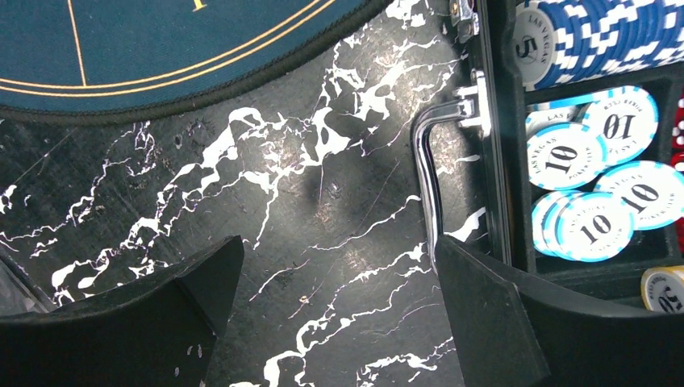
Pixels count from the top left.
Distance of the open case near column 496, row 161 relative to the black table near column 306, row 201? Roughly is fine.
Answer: Straight line: 11 cm.
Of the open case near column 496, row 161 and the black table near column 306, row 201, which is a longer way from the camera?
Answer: I think the black table.
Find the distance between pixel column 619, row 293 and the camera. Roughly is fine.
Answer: Approximately 21 cm.
